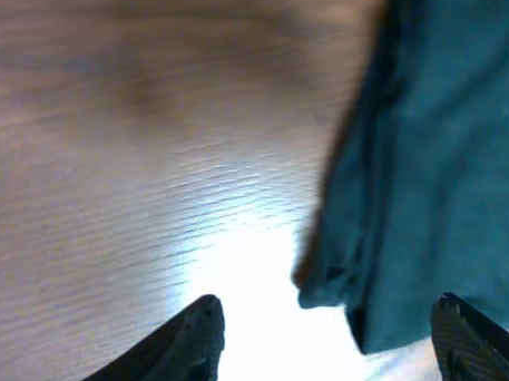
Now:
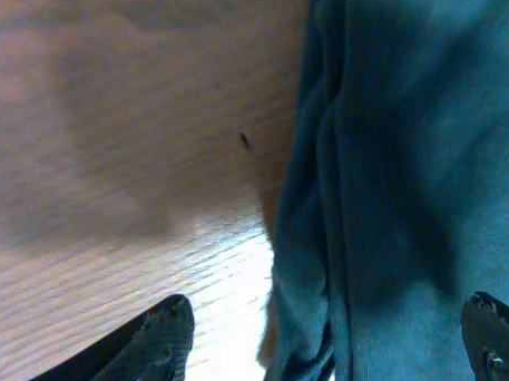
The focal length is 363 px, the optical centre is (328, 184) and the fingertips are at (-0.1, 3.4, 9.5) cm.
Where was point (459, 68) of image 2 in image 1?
[465, 95]
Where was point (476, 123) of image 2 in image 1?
[469, 133]
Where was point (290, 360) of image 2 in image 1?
[328, 270]
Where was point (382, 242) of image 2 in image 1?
[404, 197]
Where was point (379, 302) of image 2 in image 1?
[399, 233]
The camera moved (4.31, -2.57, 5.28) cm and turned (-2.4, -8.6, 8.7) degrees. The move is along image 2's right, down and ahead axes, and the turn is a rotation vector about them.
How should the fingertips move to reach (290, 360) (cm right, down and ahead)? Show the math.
Match in image 1: (328, 270)
Lens distortion: small
Without the rotation = (328, 270) rotated by (2.4, 8.6, -8.7) degrees = (394, 250)
Parallax in y = 250 - 360 = -110 px
Pixels from centre = 250 - 184 = 66 px
Depth = (focal length * move down - pixels from centre * move ahead) / parallax = (363 * (-2.57) - 66 * 5.28) / (-110) = (-932.91 - 348.48) / (-110) = -1281.39 / (-110) = 11.6 cm
Right of the camera = (x - centre x) * depth / focal length = (290 - 328) * 11.6 / 363 = -1.2 cm
Down from the camera = (y - centre y) * depth / focal length = (360 - 184) * 11.6 / 363 = 5.6 cm
Offset = (right, down, depth) - fingertips = (-1.2, 5.6, 11.6) - (-0.1, 3.4, 9.5) = (-1.1, 2.2, 2.1) cm
Is that point where the fingertips would close? no
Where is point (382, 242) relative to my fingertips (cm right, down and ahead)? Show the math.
Match in image 1: (404, 197)
Lens distortion: small
Without the rotation = (404, 197) rotated by (2.4, 8.6, -8.7) degrees = (463, 166)
Parallax in x = 463 - 382 = 81 px
Pixels from centre = 463 - 328 = 135 px
Depth = (focal length * move right - pixels from centre * move ahead) / parallax = (363 * 4.31 - 135 * 5.28) / 81 = (1564.53 - 712.8) / 81 = 851.73 / 81 = 10.5 cm
Right of the camera = (x - centre x) * depth / focal length = (382 - 328) * 10.5 / 363 = 1.6 cm
Down from the camera = (y - centre y) * depth / focal length = (242 - 184) * 10.5 / 363 = 1.7 cm
Offset = (right, down, depth) - fingertips = (1.6, 1.7, 10.5) - (-0.1, 3.4, 9.5) = (1.7, -1.7, 1.0) cm
Is that point where the fingertips would close? no
